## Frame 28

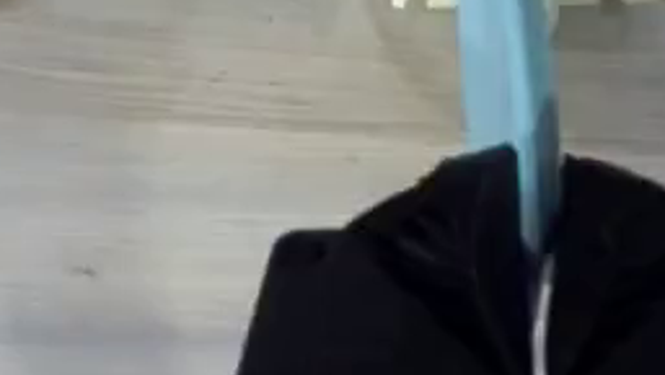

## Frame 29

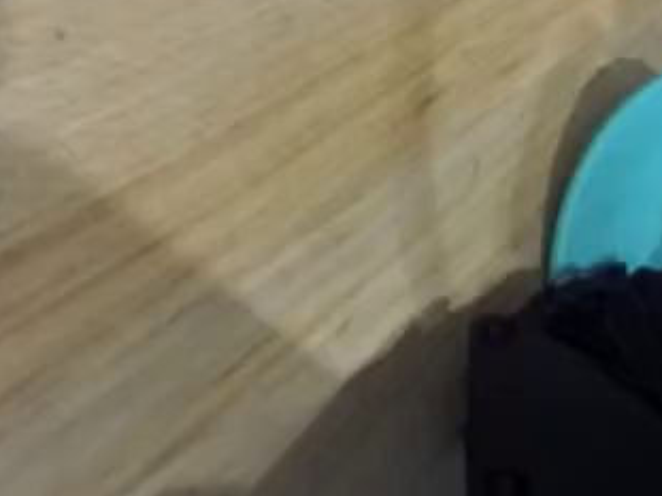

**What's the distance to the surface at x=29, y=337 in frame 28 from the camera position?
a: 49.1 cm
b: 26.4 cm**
a: 49.1 cm

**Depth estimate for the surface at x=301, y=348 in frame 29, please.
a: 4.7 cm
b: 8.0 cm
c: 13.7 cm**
c: 13.7 cm

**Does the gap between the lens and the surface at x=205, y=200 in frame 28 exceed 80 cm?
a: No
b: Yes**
a: No

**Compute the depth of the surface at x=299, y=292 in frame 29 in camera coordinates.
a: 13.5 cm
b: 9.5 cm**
a: 13.5 cm

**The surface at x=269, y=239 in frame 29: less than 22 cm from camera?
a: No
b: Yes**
b: Yes

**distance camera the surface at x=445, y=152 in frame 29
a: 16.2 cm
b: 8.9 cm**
a: 16.2 cm

